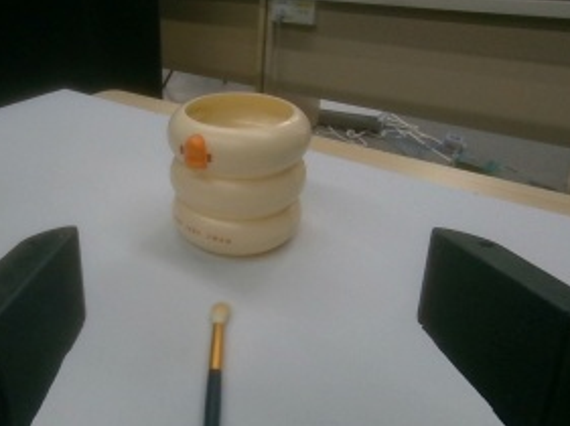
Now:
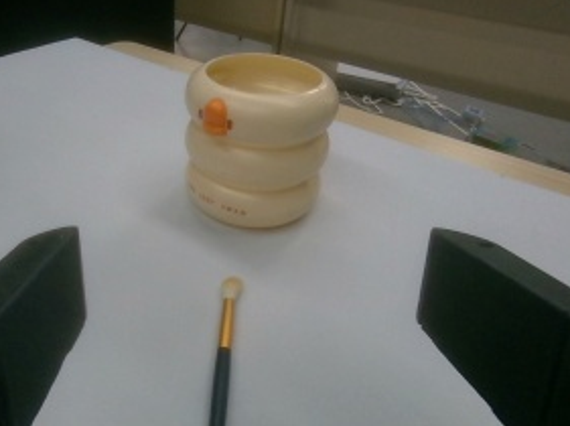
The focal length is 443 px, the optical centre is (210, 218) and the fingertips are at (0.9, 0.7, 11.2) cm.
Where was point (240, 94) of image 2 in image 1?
[218, 129]
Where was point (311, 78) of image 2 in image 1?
[284, 111]
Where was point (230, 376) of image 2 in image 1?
[222, 395]
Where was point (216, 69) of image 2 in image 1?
[194, 109]
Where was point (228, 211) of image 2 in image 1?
[214, 241]
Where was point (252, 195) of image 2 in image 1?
[236, 224]
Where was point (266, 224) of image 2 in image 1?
[251, 250]
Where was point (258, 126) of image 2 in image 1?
[237, 158]
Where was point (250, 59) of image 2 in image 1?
[227, 98]
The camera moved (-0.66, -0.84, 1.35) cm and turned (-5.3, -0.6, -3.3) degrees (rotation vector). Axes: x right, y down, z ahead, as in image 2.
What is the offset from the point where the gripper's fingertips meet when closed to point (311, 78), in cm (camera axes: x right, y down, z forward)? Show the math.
Match in image 1: (284, 111)
Lens distortion: small
Without the rotation = (284, 111) rotated by (5.3, 0.6, 3.3) degrees = (298, 71)
Disparity in x = 298 - 311 = -13 px
Pixels from centre = 298 - 210 = 88 px
Depth = (focal length · move right - pixels from centre · move ahead) / disparity = (443 · (-0.66) - 88 · 1.35) / (-13) = (-292.38 - 118.8) / (-13) = -411.18 / (-13) = 31.6 cm
Right of the camera = (x - centre x) · depth / focal length = (311 - 210) · 31.6 / 443 = 7.2 cm
Down from the camera = (y - centre y) · depth / focal length = (78 - 218) · 31.6 / 443 = -10.0 cm
From the fingertips = (right, down, depth) - fingertips = (7.2, -10.0, 31.6) - (0.9, 0.7, 11.2) = (6.3, -10.7, 20.4) cm
Between the fingers? no
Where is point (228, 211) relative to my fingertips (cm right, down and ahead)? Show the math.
Match in image 1: (214, 241)
Lens distortion: small
Without the rotation = (214, 241) rotated by (5.3, 0.6, 3.3) degrees = (218, 200)
Disparity in y = 200 - 211 = -11 px
Pixels from centre = 200 - 218 = -18 px
Depth = (focal length · move down - pixels from centre · move ahead) / disparity = (443 · (-0.84) - (-18) · 1.35) / (-11) = (-372.12 - (-24.3)) / (-11) = -347.82 / (-11) = 31.6 cm
Right of the camera = (x - centre x) · depth / focal length = (228 - 210) · 31.6 / 443 = 1.3 cm
Down from the camera = (y - centre y) · depth / focal length = (211 - 218) · 31.6 / 443 = -0.5 cm
From the fingertips = (right, down, depth) - fingertips = (1.3, -0.5, 31.6) - (0.9, 0.7, 11.2) = (0.4, -1.2, 20.4) cm
Between the fingers? no
